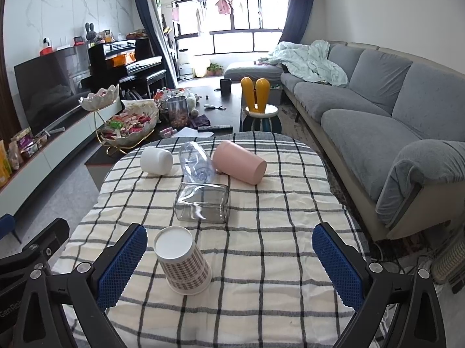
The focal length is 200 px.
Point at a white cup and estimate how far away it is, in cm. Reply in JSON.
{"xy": [156, 160], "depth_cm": 46.2}
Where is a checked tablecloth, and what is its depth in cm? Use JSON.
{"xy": [259, 269], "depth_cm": 28.1}
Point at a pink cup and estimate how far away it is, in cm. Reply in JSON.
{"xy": [239, 162], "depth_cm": 42.9}
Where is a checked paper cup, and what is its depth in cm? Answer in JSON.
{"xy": [182, 261], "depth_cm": 21.4}
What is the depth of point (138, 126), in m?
0.781
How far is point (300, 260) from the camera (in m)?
0.285
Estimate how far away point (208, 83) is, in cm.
349.2
